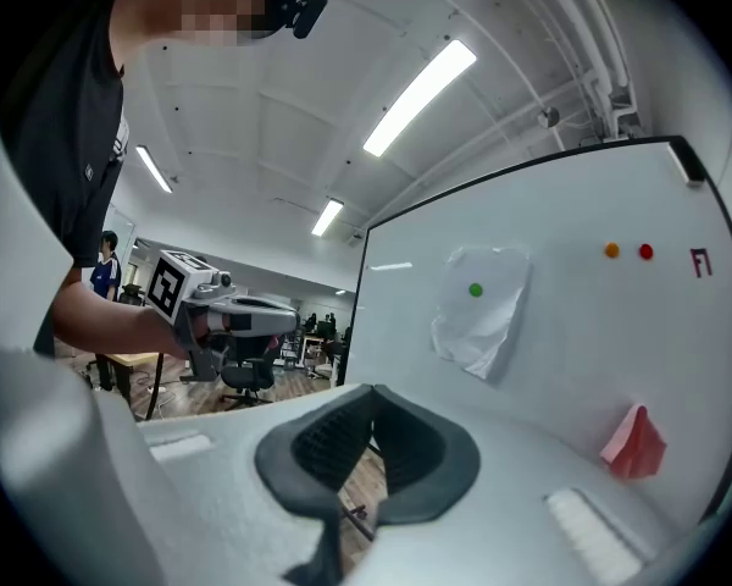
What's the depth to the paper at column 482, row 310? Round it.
39 centimetres.

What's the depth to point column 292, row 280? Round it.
464 centimetres.

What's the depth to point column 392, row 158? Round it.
247 centimetres.

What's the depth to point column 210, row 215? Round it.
345 centimetres.

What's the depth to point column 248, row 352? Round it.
23 centimetres.

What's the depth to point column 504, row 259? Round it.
37 centimetres.

